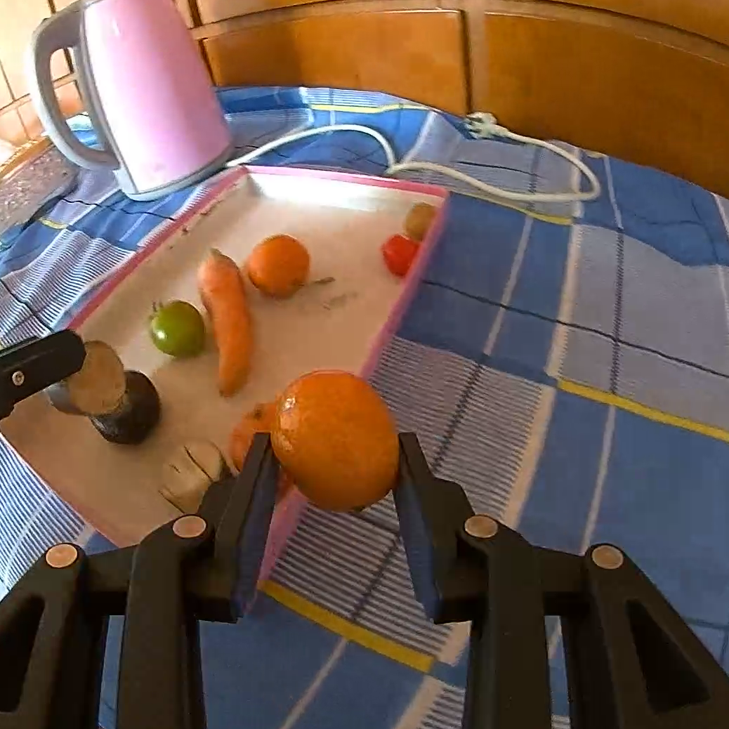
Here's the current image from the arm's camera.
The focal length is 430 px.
Which way should the camera turn, left or right, for the dark round fruit at column 131, row 411 to leave the frame before whatever is at the centre of the current view does? Format: JSON
Answer: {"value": "right"}
In a right-to-left scan of the image, is the dark round fruit at column 131, row 411 met before or after the midpoint? Format: JSON
Answer: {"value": "after"}
To move the blue checked cloth at column 658, row 366 toward the middle of the image, do I slide it right or left? Format: JSON
Answer: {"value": "left"}
Which vertical line of a 3x3 composition grid lies farther from the blue checked cloth at column 658, row 366: right or left? Format: JSON
Answer: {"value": "left"}
Suppose a person claims the orange at column 335, row 436 is farther from the lens than the dark round fruit at column 131, row 411. Is that person right or wrong? Format: JSON
Answer: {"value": "wrong"}
